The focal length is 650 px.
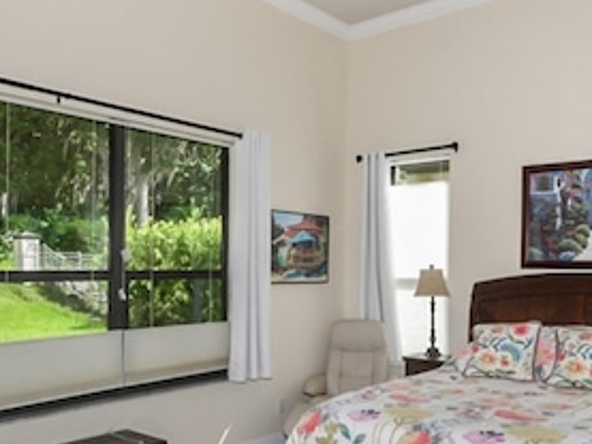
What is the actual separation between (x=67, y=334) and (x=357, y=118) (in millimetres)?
3199

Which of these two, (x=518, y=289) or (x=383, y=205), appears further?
(x=383, y=205)

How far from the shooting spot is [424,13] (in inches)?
215

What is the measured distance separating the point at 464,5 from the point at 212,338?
3.28 metres

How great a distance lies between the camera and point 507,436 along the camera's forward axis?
2597mm

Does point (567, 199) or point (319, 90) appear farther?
point (319, 90)

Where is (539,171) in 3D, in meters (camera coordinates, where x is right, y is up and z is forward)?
(1.80, 0.36, 4.71)

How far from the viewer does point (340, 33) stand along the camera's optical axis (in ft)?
19.4

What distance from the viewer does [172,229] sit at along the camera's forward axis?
461 centimetres

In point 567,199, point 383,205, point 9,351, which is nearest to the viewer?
point 9,351

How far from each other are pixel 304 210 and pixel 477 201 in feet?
4.70

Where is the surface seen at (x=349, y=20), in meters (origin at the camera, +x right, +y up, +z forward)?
(0.49, 1.76, 5.82)

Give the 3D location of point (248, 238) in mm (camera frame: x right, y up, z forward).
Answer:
(-336, -129, 4839)

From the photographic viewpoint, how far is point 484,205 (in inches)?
198

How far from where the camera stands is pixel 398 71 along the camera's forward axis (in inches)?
223

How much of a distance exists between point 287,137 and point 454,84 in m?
1.42

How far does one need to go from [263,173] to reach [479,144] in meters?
1.72

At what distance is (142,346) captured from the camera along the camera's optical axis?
170 inches

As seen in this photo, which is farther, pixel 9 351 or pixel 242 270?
pixel 242 270

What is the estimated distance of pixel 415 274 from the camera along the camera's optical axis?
18.1 feet

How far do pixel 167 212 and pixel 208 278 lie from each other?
1.97 feet

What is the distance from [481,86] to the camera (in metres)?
5.11

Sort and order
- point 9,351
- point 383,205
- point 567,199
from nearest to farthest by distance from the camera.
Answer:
point 9,351 → point 567,199 → point 383,205
